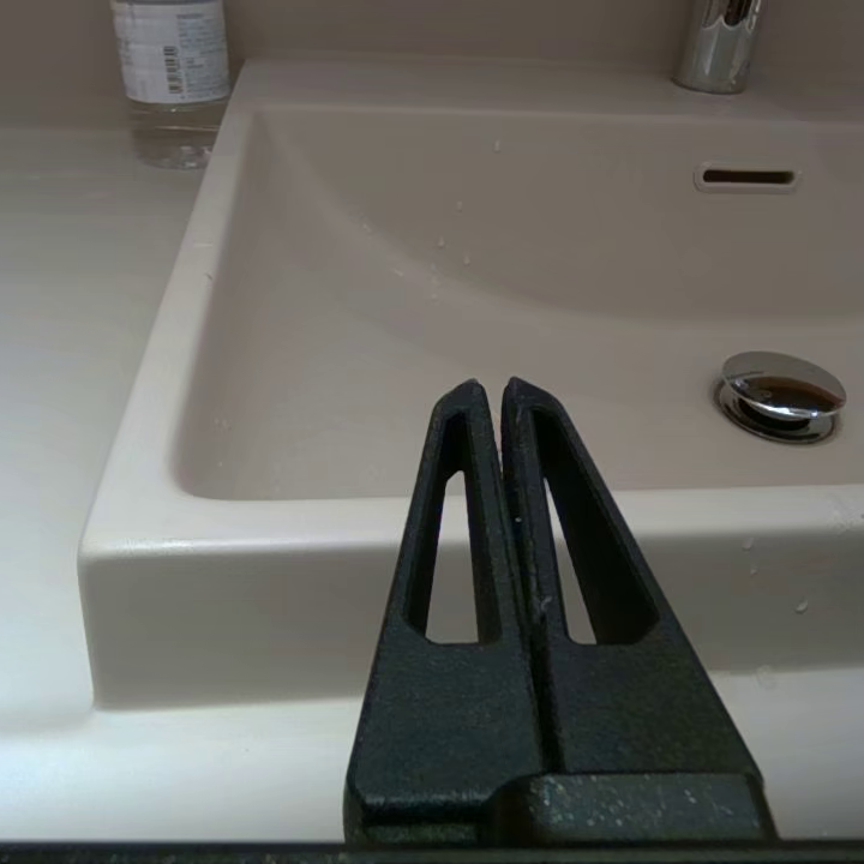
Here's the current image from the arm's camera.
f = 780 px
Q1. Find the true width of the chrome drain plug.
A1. Approximately 65 millimetres.

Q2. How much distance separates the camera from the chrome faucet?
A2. Approximately 514 millimetres.

